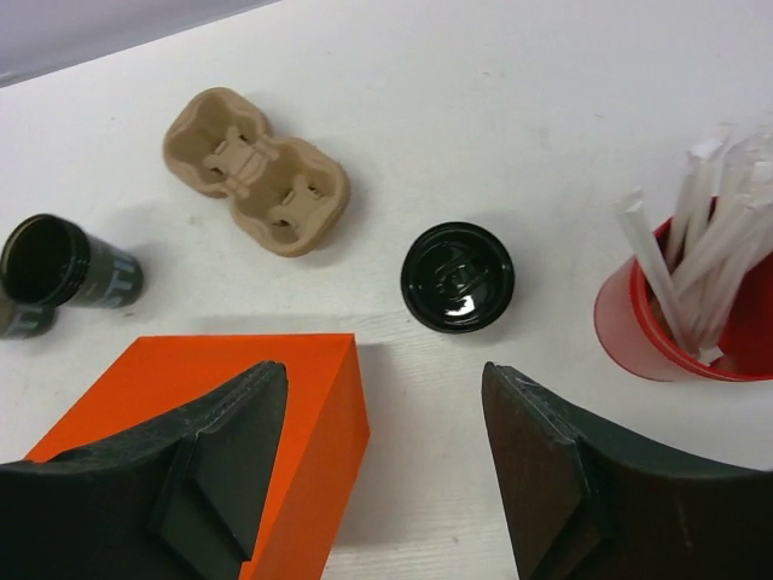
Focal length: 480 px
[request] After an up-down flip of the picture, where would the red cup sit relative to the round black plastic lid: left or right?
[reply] right
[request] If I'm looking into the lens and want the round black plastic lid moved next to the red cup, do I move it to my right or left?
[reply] left
